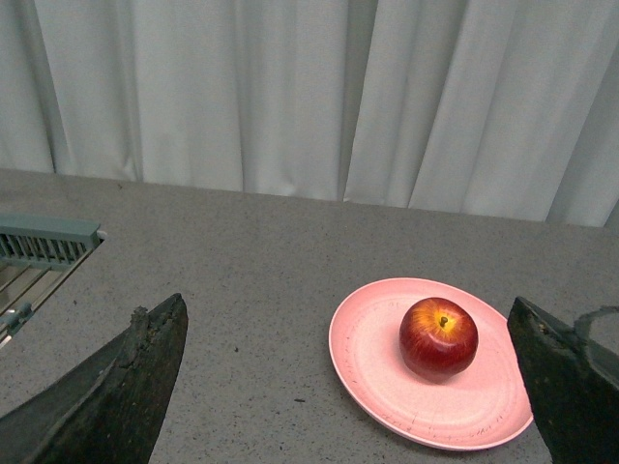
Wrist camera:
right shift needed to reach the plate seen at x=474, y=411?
Yes
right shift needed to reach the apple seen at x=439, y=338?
Yes
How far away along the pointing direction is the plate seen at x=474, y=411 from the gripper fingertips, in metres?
0.165
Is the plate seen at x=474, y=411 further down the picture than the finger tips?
Yes
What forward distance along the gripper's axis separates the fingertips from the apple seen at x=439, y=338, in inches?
7.9
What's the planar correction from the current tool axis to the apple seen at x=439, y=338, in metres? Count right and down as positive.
(0.120, 0.211)
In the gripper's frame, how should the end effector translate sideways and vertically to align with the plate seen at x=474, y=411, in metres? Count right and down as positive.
(0.155, 0.274)
